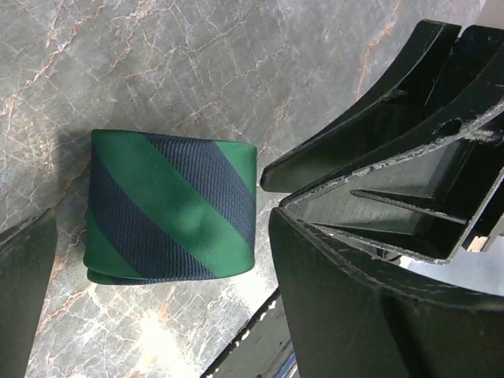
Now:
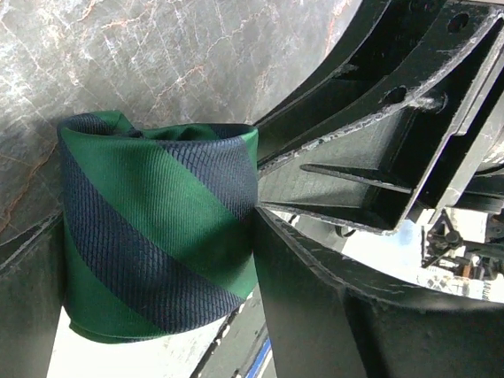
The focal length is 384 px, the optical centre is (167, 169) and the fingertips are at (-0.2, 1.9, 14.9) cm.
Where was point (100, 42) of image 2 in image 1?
[123, 89]
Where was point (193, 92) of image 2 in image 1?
[207, 123]
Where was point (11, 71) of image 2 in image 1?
[54, 113]
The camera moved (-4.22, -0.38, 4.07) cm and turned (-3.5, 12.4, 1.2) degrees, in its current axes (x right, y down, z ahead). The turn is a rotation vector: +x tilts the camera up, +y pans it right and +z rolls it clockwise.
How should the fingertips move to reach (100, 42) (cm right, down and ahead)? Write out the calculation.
In image 1: (123, 89)
Lens distortion: small
With the camera's turn undone = (123, 89) rotated by (3.5, -12.4, -1.2) degrees = (32, 61)
Shift in x = 32 - 100 = -68 px
Pixels from centre = 32 - 167 = -135 px
Depth = (focal length * move right - pixels from centre * move ahead) / shift = (384 * (-4.22) - (-135) * 4.07) / (-68) = (-1620.48 - (-549.45)) / (-68) = -1071.03 / (-68) = 15.8 cm
Right of the camera = (x - centre x) * depth / focal length = (100 - 167) * 15.8 / 384 = -2.8 cm
Down from the camera = (y - centre y) * depth / focal length = (42 - 169) * 15.8 / 384 = -5.2 cm
From the fingertips = (right, down, depth) - fingertips = (-2.8, -5.2, 15.8) - (-0.2, 1.9, 14.9) = (-2.6, -7.1, 0.9) cm
Would the fingertips close on that exact spot? no
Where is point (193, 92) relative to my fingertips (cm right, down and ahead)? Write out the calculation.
In image 1: (207, 123)
Lens distortion: small
With the camera's turn undone = (207, 123) rotated by (3.5, -12.4, -1.2) degrees = (122, 99)
Shift in x = 122 - 193 = -71 px
Pixels from centre = 122 - 167 = -45 px
Depth = (focal length * move right - pixels from centre * move ahead) / shift = (384 * (-4.22) - (-45) * 4.07) / (-71) = (-1620.48 - (-183.15)) / (-71) = -1437.33 / (-71) = 20.2 cm
Right of the camera = (x - centre x) * depth / focal length = (193 - 167) * 20.2 / 384 = 1.4 cm
Down from the camera = (y - centre y) * depth / focal length = (92 - 169) * 20.2 / 384 = -4.1 cm
From the fingertips = (right, down, depth) - fingertips = (1.4, -4.1, 20.2) - (-0.2, 1.9, 14.9) = (1.6, -6.0, 5.3) cm
Would the fingertips close on that exact spot? no
